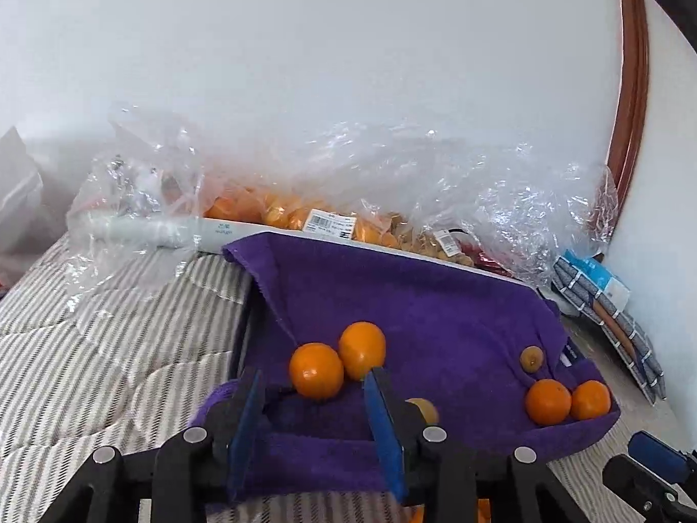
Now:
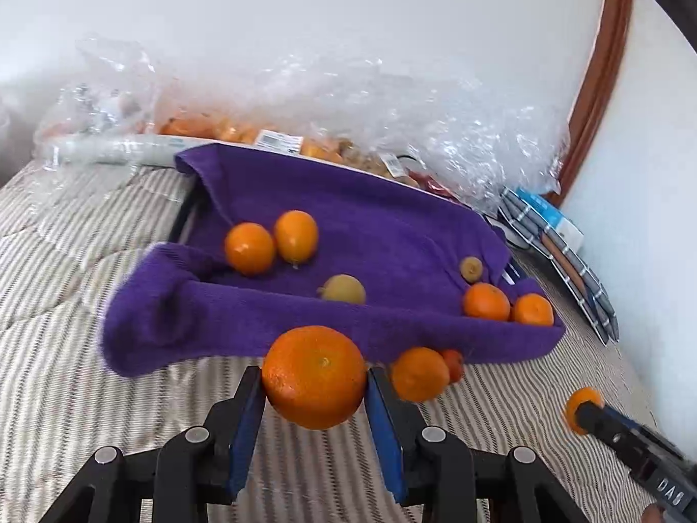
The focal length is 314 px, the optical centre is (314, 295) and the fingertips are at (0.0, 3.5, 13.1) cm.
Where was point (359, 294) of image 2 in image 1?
[433, 421]
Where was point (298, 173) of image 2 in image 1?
[355, 265]
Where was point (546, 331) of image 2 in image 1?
[603, 419]
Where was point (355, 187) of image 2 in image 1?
[413, 275]
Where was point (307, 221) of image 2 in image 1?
[374, 333]
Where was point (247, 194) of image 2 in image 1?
[305, 294]
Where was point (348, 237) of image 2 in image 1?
[410, 336]
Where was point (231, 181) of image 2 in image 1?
[288, 280]
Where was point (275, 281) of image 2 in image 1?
[344, 403]
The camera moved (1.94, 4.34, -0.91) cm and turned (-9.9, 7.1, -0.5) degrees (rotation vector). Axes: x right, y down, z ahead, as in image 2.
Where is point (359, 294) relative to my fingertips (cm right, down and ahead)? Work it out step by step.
In image 1: (433, 421)
Lens distortion: too large to triangulate
Estimated depth ~ 18.6 cm
Right of the camera = (x - centre x) * depth / focal length = (359 - 314) * 18.6 / 314 = 2.7 cm
Down from the camera = (y - centre y) * depth / focal length = (294 - 295) * 18.6 / 314 = -0.1 cm
From the fingertips = (right, down, depth) - fingertips = (2.7, -0.1, 18.6) - (0.0, 3.5, 13.1) = (2.7, -3.6, 5.5) cm
Is that point where the fingertips would close? no
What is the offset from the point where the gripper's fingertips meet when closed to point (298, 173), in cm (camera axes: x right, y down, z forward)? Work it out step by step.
In image 1: (355, 265)
Lens distortion: too large to triangulate
Estimated depth ~ 29.7 cm
Right of the camera ~ -1.6 cm
Down from the camera ~ -12.2 cm
From the fingertips = (right, down, depth) - fingertips = (-1.6, -12.2, 29.7) - (0.0, 3.5, 13.1) = (-1.6, -15.7, 16.6) cm
Is that point where the fingertips would close? no
